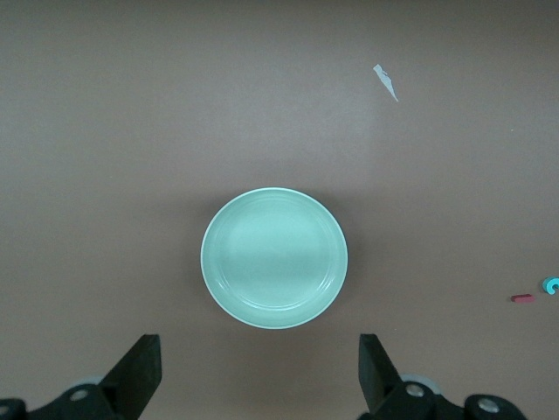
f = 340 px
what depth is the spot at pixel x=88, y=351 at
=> 20.2 inches.
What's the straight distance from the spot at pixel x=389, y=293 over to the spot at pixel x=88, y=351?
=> 18.2 inches.
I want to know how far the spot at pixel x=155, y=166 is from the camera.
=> 18.3 inches.
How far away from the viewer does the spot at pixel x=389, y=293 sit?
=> 19.3 inches.
